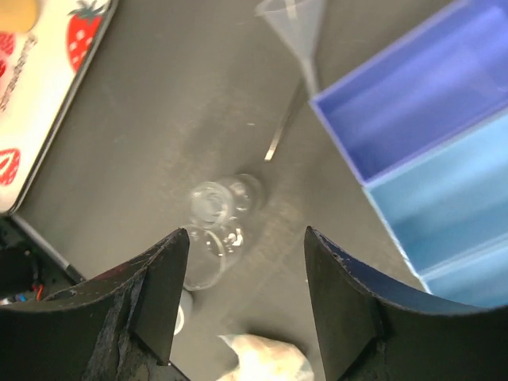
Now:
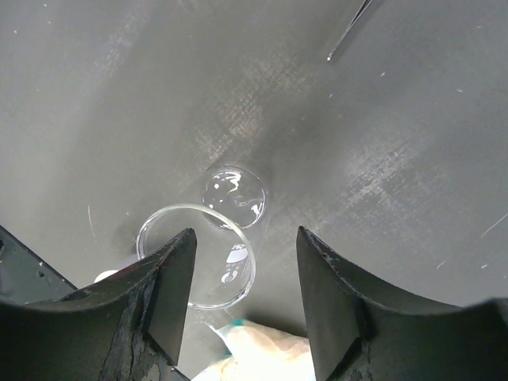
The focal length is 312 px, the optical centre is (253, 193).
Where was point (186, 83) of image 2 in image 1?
[199, 182]
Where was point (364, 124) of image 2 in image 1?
[294, 191]
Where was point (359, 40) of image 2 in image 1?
[281, 150]
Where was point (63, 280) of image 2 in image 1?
hidden
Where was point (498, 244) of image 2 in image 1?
[391, 254]
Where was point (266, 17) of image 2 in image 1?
[235, 146]
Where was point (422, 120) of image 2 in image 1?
[323, 185]
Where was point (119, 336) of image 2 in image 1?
on the gripper
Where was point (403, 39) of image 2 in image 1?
[302, 147]
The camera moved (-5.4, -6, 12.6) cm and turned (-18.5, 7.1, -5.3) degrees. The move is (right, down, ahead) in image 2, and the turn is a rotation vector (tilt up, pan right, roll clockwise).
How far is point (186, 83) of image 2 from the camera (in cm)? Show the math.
In image 1: (199, 182)
Lens distortion: small
With the camera's turn undone = (199, 182) rotated by (18.5, -7.1, 5.3) degrees = (159, 67)
Parallax in x = 159 - 186 = -27 px
Pixels from centre = 159 - 253 = -94 px
Depth = (focal length · move right - pixels from centre · move ahead) / parallax = (312 · (-5.4) - (-94) · 12.6) / (-27) = (-1684.8 - (-1184.4)) / (-27) = -500.4 / (-27) = 18.5 cm
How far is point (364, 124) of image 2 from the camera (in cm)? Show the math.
In image 1: (294, 191)
Lens distortion: small
With the camera's turn undone = (294, 191) rotated by (18.5, -7.1, 5.3) degrees = (261, 89)
Parallax in x = 261 - 364 = -103 px
Pixels from centre = 261 - 253 = 8 px
Depth = (focal length · move right - pixels from centre · move ahead) / parallax = (312 · (-5.4) - 8 · 12.6) / (-103) = (-1684.8 - 100.8) / (-103) = -1785.6 / (-103) = 17.3 cm
